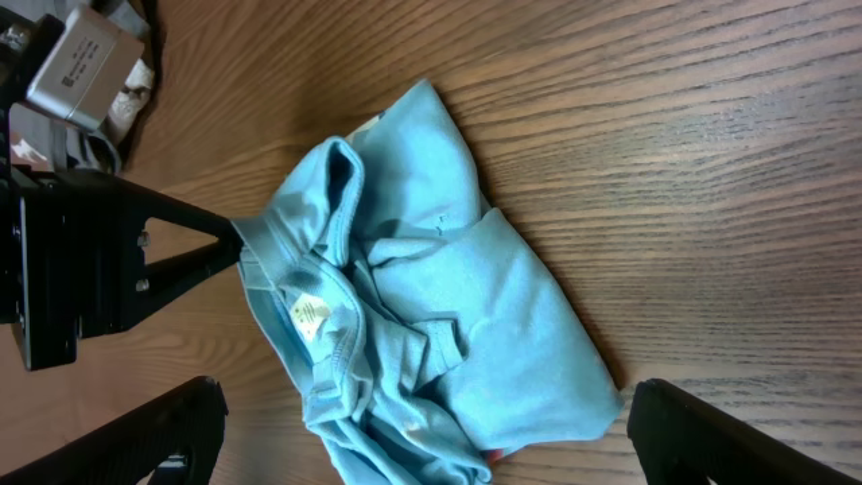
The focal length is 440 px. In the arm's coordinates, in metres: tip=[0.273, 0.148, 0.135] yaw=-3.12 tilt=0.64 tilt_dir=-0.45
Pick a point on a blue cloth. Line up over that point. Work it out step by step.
Blue cloth: pixel (411, 309)
Going straight down, the gripper lands at: (594, 275)
Error right in the picture ≈ -0.086 m
Error up in the picture ≈ -0.023 m
Picture right, in the arm's axes = (cos(yaw), sin(yaw)) = (cos(-3.12), sin(-3.12)) = (-1.000, -0.022)
Picture up, in the arm's axes = (-sin(yaw), cos(yaw)) = (0.022, -1.000)
Move = error right * picture right + error up * picture up = -0.086 * (-1.000, -0.022) + (-0.023) * (0.022, -1.000) = (0.085, 0.025) m
Target = tip + move = (0.273, 0.148) + (0.085, 0.025) = (0.358, 0.173) m
Length of the move = sqrt(0.085^2 + 0.025^2) = 0.089 m
Lined up before the move (within 0.02 m)? 0.089 >= 0.02, so no
